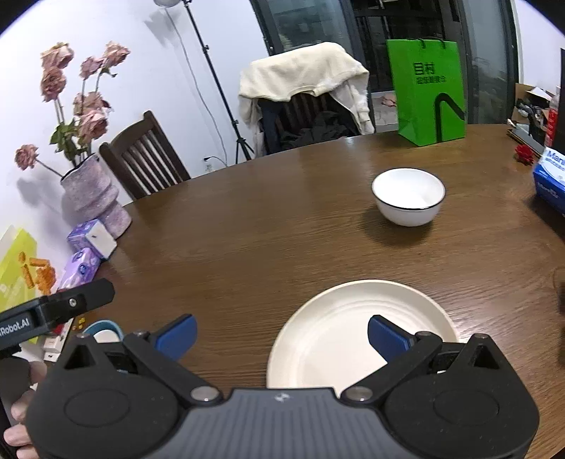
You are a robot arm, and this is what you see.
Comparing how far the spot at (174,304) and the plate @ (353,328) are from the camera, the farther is the spot at (174,304).
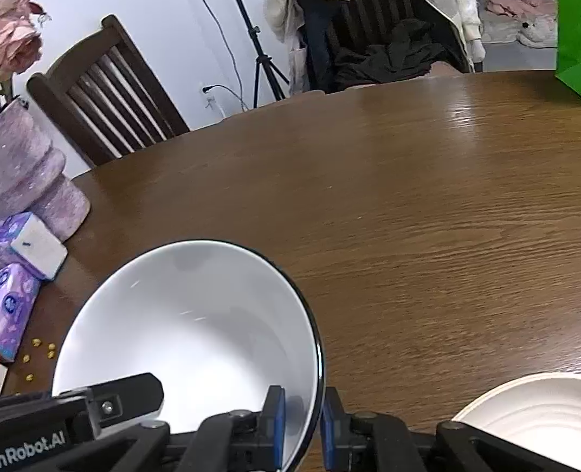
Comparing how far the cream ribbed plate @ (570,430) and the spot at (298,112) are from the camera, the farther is the spot at (298,112).
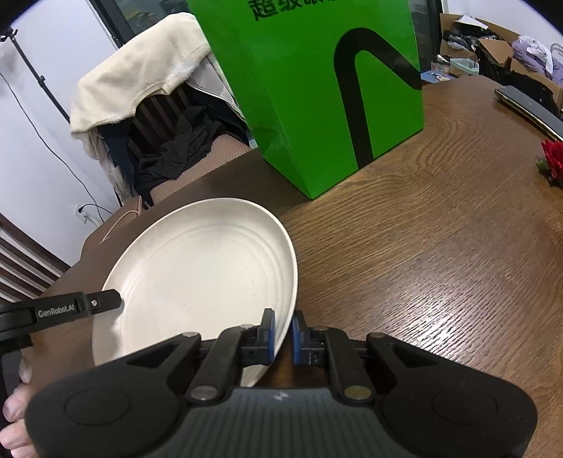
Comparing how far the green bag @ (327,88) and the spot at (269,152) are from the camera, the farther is the spot at (269,152).
